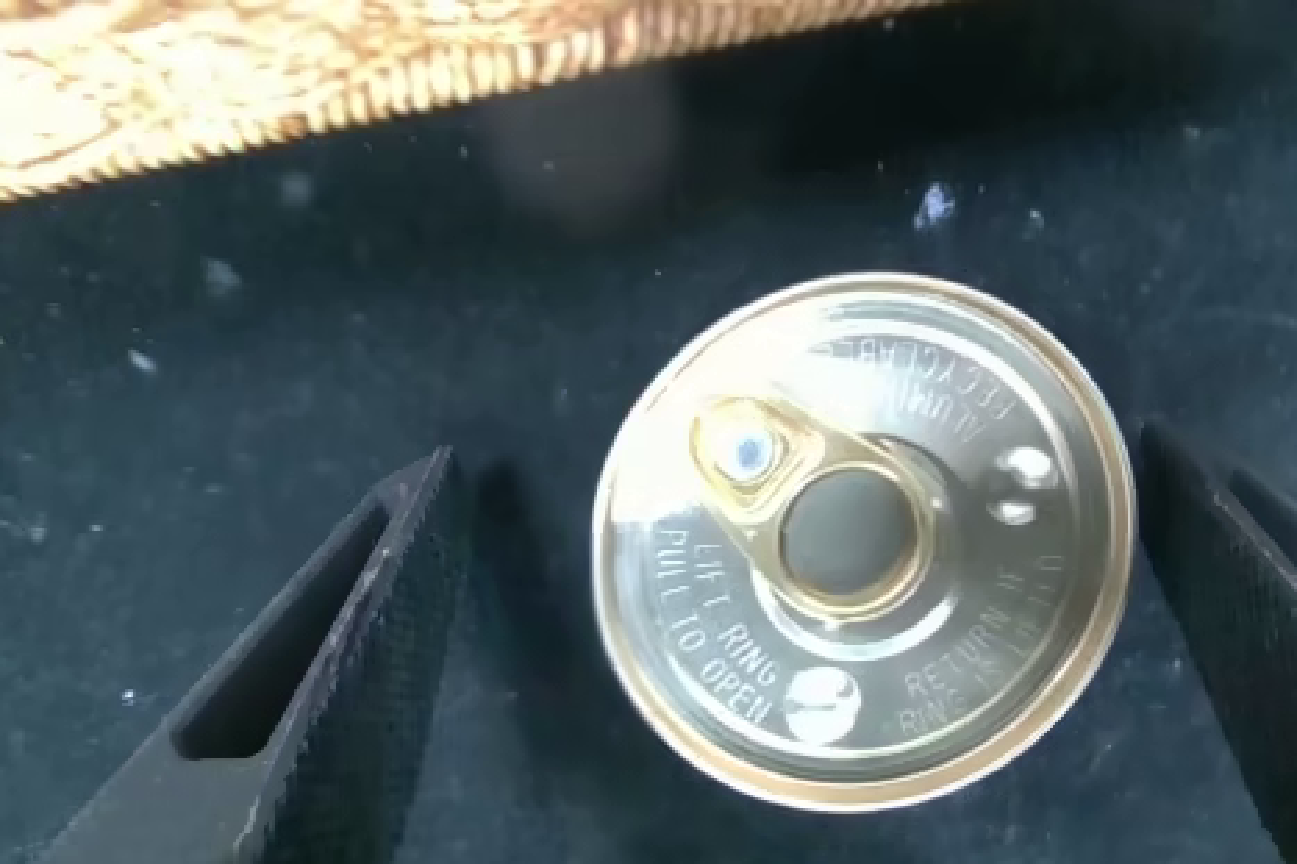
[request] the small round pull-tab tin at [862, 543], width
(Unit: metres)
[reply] 0.060 m
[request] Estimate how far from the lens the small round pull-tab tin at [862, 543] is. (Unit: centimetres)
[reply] 10.0 cm
